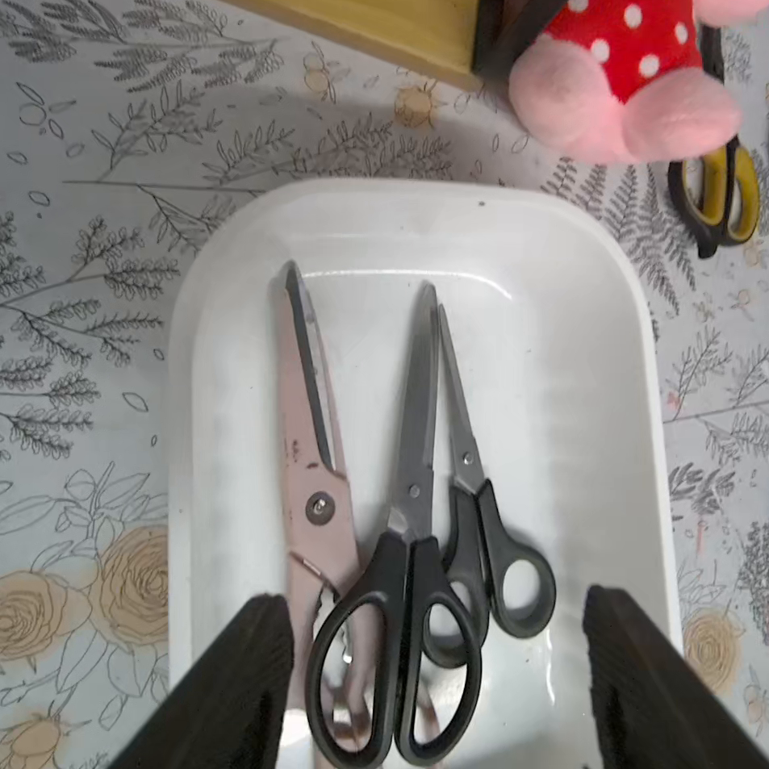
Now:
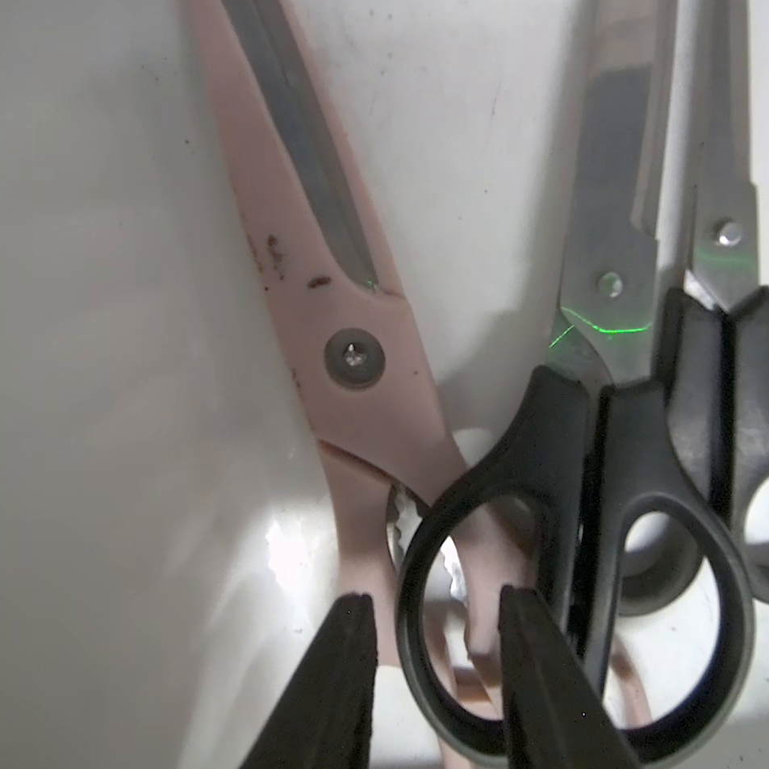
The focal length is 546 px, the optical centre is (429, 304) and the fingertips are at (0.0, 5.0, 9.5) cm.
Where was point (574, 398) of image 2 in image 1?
[399, 546]
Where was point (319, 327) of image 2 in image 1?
[308, 489]
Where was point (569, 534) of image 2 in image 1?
[397, 620]
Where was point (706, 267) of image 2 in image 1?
[461, 474]
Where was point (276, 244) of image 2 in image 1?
[296, 444]
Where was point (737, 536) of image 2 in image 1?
[488, 606]
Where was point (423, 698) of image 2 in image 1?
[318, 732]
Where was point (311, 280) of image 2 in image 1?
[308, 464]
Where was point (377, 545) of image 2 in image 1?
[309, 621]
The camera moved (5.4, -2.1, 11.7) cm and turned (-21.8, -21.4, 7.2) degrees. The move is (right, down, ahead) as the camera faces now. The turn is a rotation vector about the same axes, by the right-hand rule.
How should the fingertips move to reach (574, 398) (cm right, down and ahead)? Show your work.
Match in image 1: (399, 546)
Lens distortion: small, but non-square pixels can throw off triangulation
Estimated depth ≈ 10.3 cm
Right of the camera ≈ 2.7 cm
Down from the camera ≈ 1.6 cm
From the fingertips = (right, down, depth) − fingertips = (2.7, 1.6, 10.3) − (0.0, 5.0, 9.5) = (2.7, -3.4, 0.8) cm
Would closing now pinch that exact spot? no
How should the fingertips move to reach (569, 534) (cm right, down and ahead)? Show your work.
Match in image 1: (397, 620)
Lens distortion: small, but non-square pixels can throw off triangulation
Estimated depth ≈ 10.3 cm
Right of the camera ≈ 2.6 cm
Down from the camera ≈ 4.1 cm
From the fingertips = (right, down, depth) − fingertips = (2.6, 4.1, 10.3) − (0.0, 5.0, 9.5) = (2.6, -0.9, 0.8) cm
Would closing now pinch that exact spot? maybe
